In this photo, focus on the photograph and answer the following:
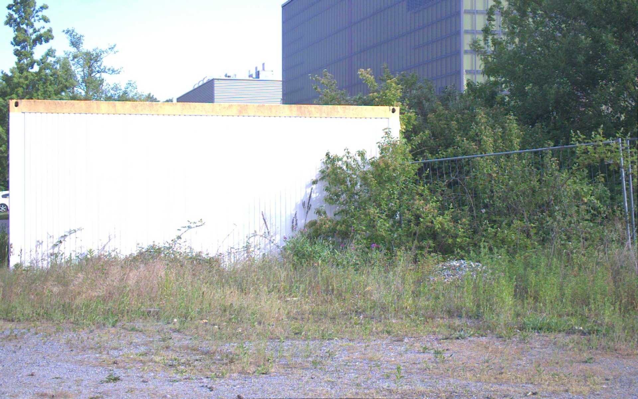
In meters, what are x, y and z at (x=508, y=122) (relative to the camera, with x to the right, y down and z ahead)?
(3.33, -1.26, 19.76)

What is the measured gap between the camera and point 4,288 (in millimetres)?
13814

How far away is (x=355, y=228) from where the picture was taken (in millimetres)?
17496

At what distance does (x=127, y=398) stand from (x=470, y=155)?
11744 millimetres

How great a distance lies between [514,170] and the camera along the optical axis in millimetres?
18195

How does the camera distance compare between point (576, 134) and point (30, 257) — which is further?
point (576, 134)

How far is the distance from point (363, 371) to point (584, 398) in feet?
6.15

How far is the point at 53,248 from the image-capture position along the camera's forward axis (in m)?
17.0

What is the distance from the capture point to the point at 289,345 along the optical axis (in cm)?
946

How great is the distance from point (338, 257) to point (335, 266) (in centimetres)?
95

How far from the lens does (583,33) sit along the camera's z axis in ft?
71.1

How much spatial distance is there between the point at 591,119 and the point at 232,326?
1065 centimetres

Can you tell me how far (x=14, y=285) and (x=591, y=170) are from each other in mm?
8509

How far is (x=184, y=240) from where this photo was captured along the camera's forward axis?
17045 millimetres

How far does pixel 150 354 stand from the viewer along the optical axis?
1011cm

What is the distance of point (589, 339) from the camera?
1108cm

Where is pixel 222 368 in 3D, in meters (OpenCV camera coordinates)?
(-0.78, 1.42, 9.41)

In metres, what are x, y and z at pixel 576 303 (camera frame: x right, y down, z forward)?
(2.88, 1.19, 12.65)

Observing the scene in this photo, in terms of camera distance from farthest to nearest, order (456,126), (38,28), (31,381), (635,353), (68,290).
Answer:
(38,28)
(456,126)
(68,290)
(635,353)
(31,381)

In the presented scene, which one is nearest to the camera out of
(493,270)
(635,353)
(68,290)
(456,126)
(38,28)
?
(635,353)

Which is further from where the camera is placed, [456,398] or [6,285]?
[6,285]

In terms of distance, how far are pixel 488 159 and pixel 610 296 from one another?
524 cm

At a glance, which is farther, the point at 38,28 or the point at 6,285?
the point at 38,28
